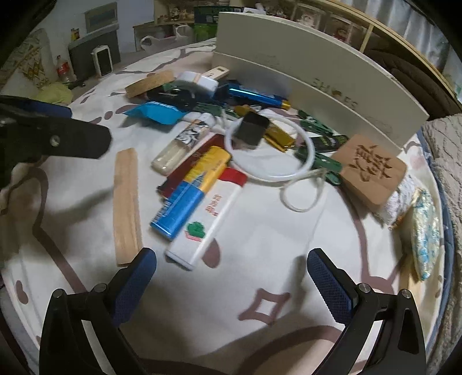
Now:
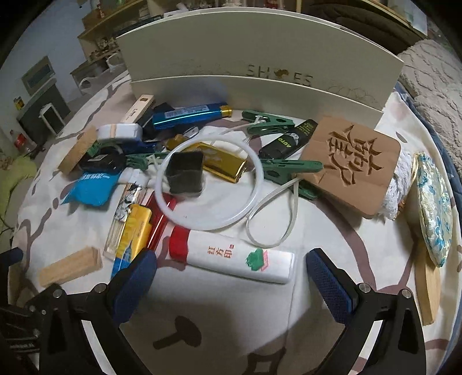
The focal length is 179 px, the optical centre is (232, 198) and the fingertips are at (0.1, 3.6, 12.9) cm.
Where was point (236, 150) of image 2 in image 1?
[289, 131]
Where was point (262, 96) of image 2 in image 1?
[316, 105]
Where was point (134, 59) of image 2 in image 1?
[227, 36]
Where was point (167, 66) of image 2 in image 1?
[251, 53]
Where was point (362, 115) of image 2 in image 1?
[386, 145]
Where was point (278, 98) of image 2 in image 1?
[328, 111]
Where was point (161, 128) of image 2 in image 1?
[233, 95]
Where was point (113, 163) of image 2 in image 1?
[186, 102]
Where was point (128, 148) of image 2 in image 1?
[199, 98]
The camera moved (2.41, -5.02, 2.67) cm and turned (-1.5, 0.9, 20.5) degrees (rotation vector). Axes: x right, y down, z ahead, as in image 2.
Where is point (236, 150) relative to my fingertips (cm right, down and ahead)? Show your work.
In image 1: (289, 131)
Lens distortion: too large to triangulate
Depth by eye: about 14.7 cm
Right of the camera: about 0.3 cm
Down from the camera: about -4.1 cm
From the fingertips = (right, down, depth) - fingertips = (0.3, -4.1, 14.7) - (0.1, 3.6, 12.9) = (0.2, -7.7, 1.8) cm
If I closed now, would that point be between the fingertips? no
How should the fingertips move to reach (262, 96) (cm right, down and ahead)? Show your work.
In image 1: (316, 105)
Lens distortion: too large to triangulate
Depth by eye: about 15.8 cm
Right of the camera: about 3.1 cm
Down from the camera: about -10.3 cm
From the fingertips = (right, down, depth) - fingertips = (3.1, -10.3, 15.8) - (0.1, 3.6, 12.9) = (3.0, -13.9, 2.9) cm
If I closed now, would that point be between the fingertips? no
